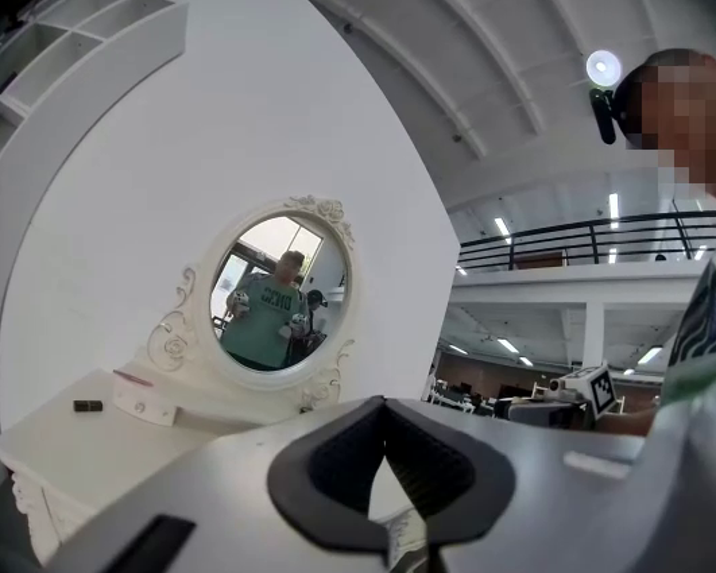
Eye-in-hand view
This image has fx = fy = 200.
Operator: Not the pixel distance, the real one: how far is the point at (219, 216) from the point at (397, 198)?
Robot: approximately 820 millimeters
Operator: the camera and the point at (522, 260) less than 5300 millimeters apart?
Robot: yes
Operator: Tell me if the point at (564, 291) is farther away than the point at (430, 192).
Robot: yes
Operator: Under 500 millimeters from the camera, the point at (428, 285)?
Robot: no
Operator: Distance of the point at (530, 405) from the lens?
Robot: approximately 188 millimeters
Operator: Out of the point at (397, 198) and the point at (219, 216), which one is the farther away?
Robot: the point at (397, 198)
Operator: distance from the point at (430, 192) to the point at (428, 285)?
Robot: approximately 630 millimeters
